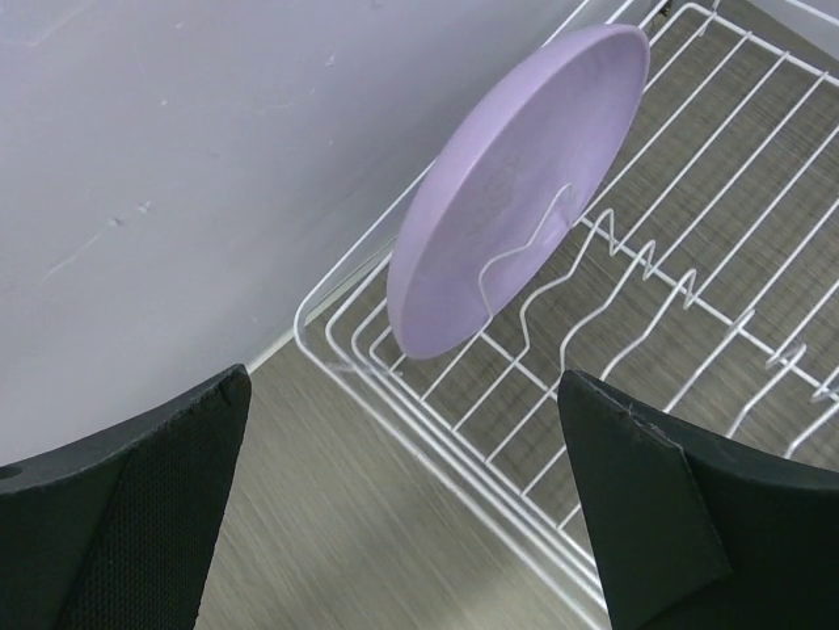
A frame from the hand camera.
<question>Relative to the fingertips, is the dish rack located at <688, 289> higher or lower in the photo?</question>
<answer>Higher.</answer>
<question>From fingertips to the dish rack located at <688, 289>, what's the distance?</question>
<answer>270 mm.</answer>
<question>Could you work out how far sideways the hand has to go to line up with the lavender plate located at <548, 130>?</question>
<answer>Right 72 mm.</answer>
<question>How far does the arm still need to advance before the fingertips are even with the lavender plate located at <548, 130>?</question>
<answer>166 mm.</answer>
